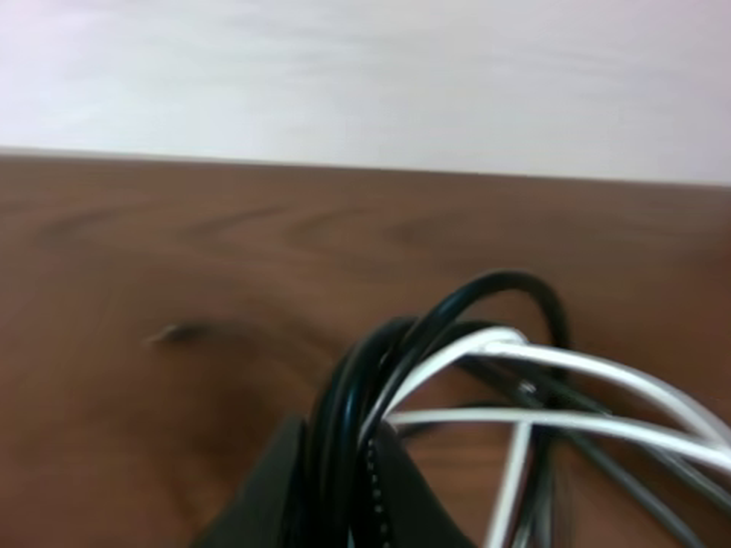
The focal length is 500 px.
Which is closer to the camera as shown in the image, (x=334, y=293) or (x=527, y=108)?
(x=334, y=293)

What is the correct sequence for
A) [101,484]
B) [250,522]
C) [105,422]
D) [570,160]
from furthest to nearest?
[570,160] → [105,422] → [101,484] → [250,522]

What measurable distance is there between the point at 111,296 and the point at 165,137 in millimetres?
173

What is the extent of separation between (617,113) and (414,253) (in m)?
0.320

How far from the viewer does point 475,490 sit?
34.6 centimetres

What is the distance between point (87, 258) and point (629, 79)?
58.1cm

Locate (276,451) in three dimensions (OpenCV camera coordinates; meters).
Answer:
(-0.014, 0.028, 0.078)

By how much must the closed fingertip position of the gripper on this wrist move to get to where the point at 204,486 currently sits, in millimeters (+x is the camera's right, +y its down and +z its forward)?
(-91, 95, 199)

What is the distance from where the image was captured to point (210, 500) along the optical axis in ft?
0.951

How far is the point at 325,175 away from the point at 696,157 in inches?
20.95

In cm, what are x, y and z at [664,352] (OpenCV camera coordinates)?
(29.1, 7.7, 49.8)

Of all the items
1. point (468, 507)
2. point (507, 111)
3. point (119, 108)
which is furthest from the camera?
point (507, 111)

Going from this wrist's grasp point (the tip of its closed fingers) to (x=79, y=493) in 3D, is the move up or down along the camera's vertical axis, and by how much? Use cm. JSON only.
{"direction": "down", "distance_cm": 9.2}

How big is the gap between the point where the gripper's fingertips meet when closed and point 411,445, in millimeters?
277

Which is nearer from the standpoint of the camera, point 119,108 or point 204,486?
point 204,486

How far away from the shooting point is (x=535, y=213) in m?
0.592

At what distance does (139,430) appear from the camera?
0.303m

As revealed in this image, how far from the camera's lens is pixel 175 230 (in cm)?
41.7

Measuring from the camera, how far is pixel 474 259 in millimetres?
506

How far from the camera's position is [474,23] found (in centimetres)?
45.8

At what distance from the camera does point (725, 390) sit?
48.7cm

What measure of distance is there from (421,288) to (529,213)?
20.7 cm

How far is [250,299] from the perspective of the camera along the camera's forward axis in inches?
15.54

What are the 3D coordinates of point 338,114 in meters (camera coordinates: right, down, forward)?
(-0.027, -0.158, 0.491)

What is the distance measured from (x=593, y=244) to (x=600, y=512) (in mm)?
317

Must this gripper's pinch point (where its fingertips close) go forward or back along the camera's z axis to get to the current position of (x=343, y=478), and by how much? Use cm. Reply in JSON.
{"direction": "back", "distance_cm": 1.7}

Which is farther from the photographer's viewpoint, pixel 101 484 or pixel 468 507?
pixel 468 507
